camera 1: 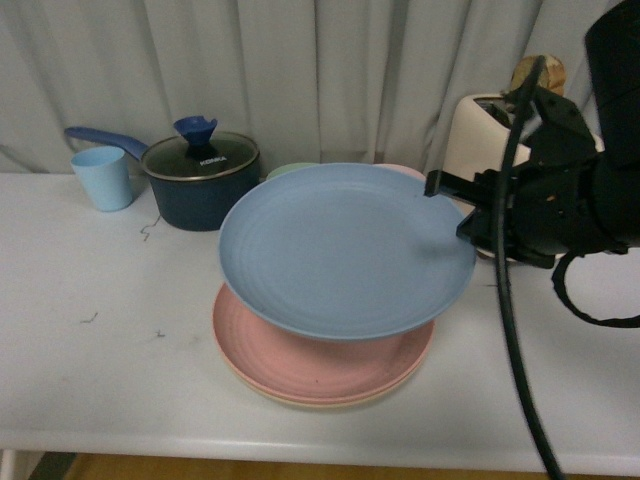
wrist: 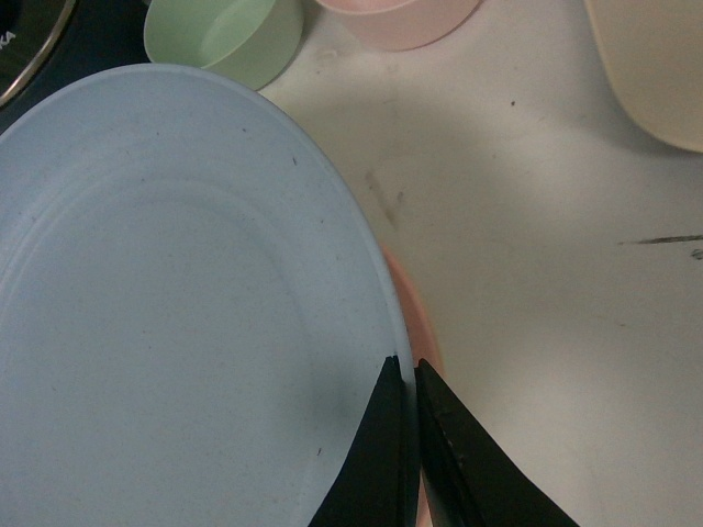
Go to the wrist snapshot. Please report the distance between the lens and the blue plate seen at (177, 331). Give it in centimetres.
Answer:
14.7 cm
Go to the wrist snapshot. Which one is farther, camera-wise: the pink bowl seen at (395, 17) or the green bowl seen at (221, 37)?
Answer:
The green bowl
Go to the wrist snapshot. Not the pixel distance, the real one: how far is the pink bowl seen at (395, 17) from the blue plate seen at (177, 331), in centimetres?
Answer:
20.1 cm
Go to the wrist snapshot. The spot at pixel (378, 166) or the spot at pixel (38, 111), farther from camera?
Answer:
The spot at pixel (378, 166)
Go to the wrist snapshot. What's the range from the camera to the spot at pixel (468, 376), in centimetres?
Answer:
20.2 cm
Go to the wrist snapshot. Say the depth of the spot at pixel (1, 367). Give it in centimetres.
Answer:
17.6 cm
